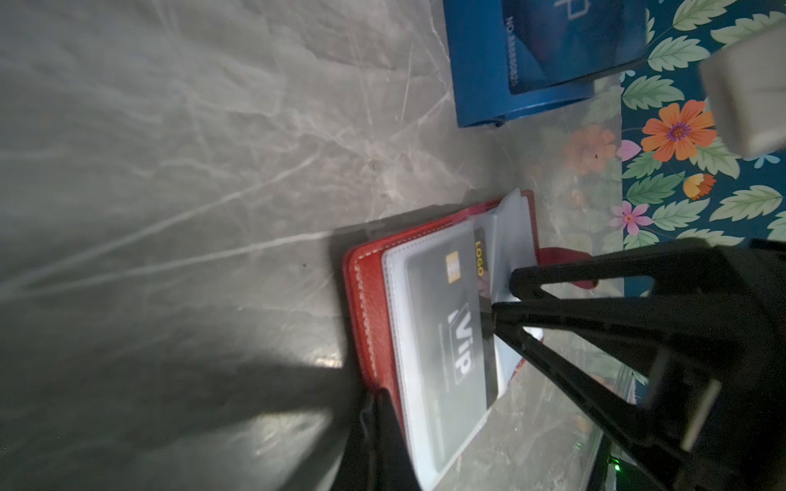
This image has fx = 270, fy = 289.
Which of the bluish card at pixel x=553, y=42 or the grey VIP credit card at pixel x=450, y=323 survives longer if the picture is cropped downward from its top?
Answer:
The grey VIP credit card
Relative to the bluish card at pixel x=553, y=42, is steering to the left a move toward or away from it?
Answer:
Away from
Treating the image as a 2D array with row 0 at the bottom, is the bluish card at pixel x=553, y=42 in a lower-numbered row than the grey VIP credit card at pixel x=450, y=323?
Answer:
No
